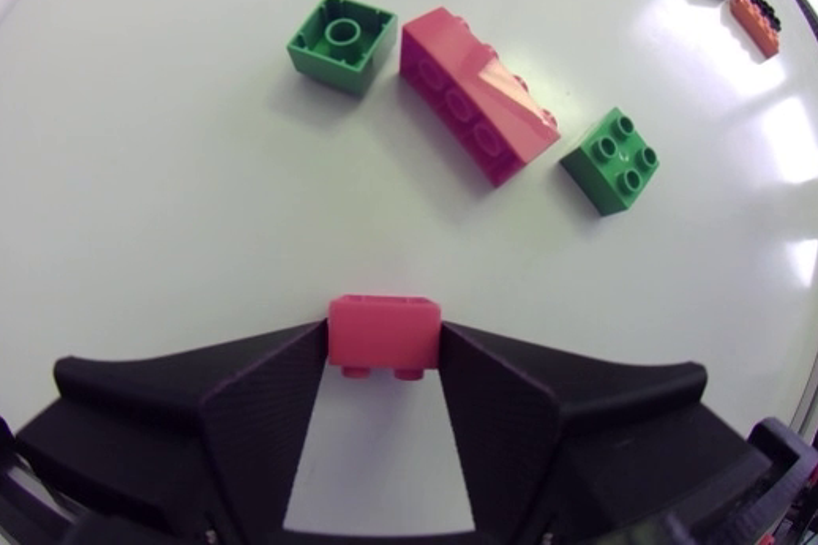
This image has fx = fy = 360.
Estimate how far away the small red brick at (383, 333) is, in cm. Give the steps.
Actual span: about 1.9 cm
Opposite edges: (382, 369), (385, 296)
Span in pixels = sqrt((385 - 382)^2 + (369 - 296)^2) = 73 px
Depth = focal length * actual span / span in pixels = 360 * 1.9 / 73 = 9.4 cm
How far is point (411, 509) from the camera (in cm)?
11.8
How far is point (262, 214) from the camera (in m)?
0.133
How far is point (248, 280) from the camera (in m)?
0.130
